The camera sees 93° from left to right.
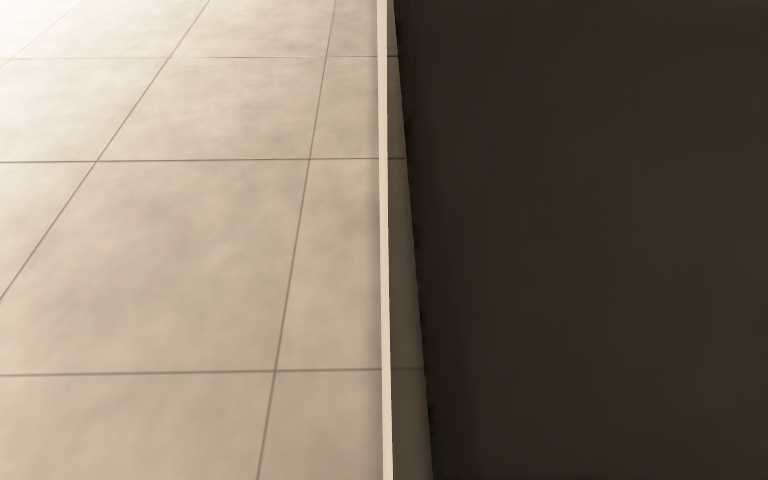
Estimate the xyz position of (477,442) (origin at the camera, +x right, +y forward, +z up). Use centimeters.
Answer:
(7.9, 30.9, -17.1)

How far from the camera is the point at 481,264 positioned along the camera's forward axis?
0.290m

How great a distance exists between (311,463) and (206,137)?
0.943 meters

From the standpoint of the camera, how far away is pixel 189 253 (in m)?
0.841

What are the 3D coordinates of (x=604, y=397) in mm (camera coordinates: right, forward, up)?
(80, 132, -57)

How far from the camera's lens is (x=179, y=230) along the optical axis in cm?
88.3

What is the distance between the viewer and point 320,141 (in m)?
1.092

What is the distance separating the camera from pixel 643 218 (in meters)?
0.111

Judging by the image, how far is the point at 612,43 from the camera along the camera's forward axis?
0.125 m

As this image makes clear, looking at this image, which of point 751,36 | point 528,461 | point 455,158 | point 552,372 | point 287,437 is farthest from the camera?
point 287,437

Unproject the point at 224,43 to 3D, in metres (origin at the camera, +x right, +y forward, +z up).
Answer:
(-0.644, 1.474, 0.794)

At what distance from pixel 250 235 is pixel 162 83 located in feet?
2.706

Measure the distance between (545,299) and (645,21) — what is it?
0.383 feet

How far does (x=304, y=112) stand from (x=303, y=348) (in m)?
0.791

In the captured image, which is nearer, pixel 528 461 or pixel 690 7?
pixel 690 7

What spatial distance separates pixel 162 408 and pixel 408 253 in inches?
21.85

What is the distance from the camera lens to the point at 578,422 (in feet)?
0.491

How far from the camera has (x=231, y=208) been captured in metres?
0.927

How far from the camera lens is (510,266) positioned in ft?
0.740

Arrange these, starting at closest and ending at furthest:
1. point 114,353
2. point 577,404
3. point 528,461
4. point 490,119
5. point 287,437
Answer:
point 577,404
point 528,461
point 490,119
point 287,437
point 114,353

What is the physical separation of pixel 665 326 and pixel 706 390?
0.018 metres

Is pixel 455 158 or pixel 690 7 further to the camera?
pixel 455 158

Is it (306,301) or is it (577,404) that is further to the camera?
(306,301)
